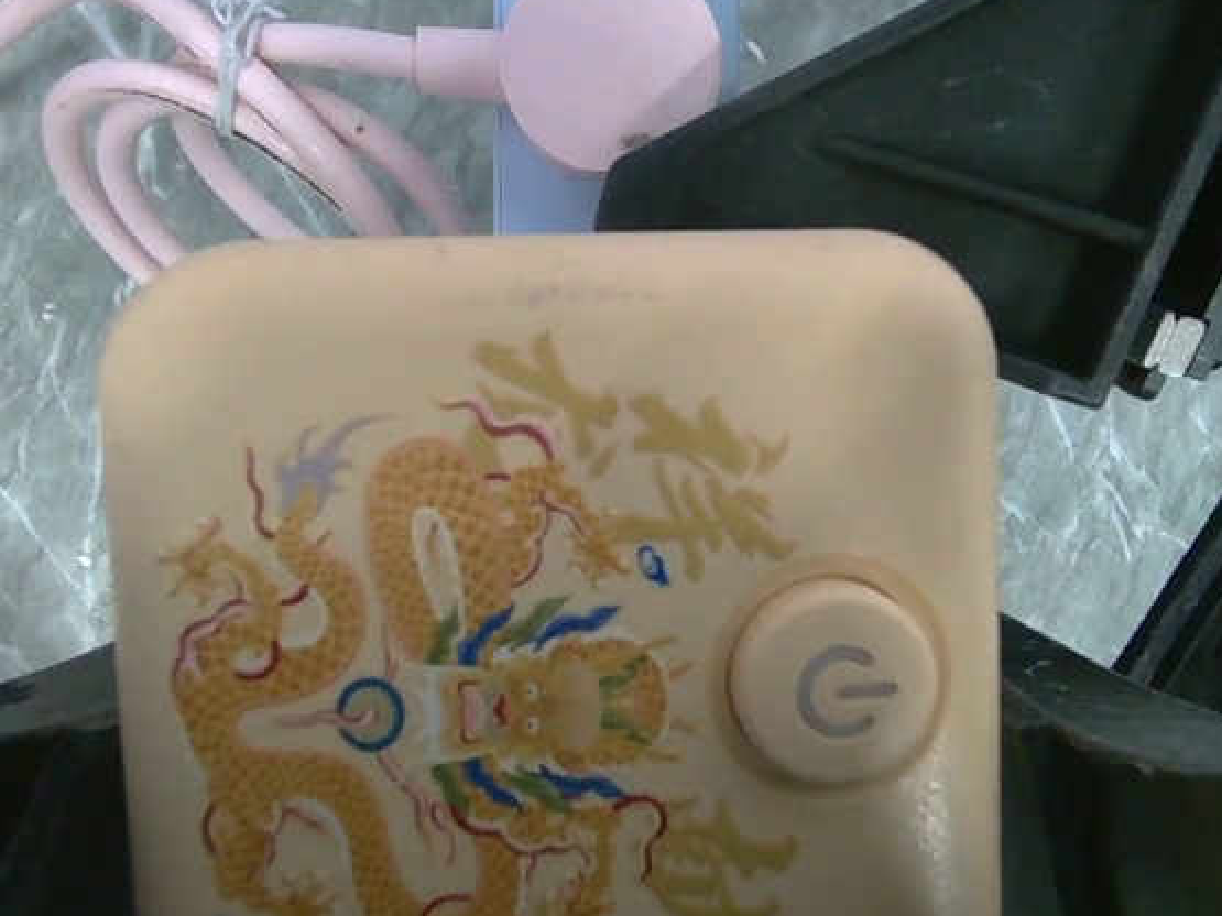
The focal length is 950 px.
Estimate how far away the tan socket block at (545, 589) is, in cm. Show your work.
Actual size ≈ 5.7 cm
Edges: (115, 594), (998, 584)
Size in the image = √((998 − 115)² + (594 − 584)²) = 883 px
Distance from the camera = focal length × actual size / size in the image = 950 × 5.7 / 883 = 6.1 cm
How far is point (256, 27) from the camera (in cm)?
16.0
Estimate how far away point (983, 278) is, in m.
0.137
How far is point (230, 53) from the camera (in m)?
0.159
